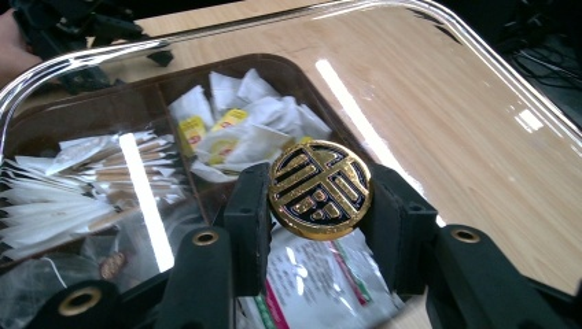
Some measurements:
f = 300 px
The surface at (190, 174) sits 23 cm from the camera.
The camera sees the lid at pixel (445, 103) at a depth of 36 cm.
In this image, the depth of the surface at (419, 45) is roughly 43 cm.
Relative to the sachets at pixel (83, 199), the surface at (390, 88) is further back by 17 cm.
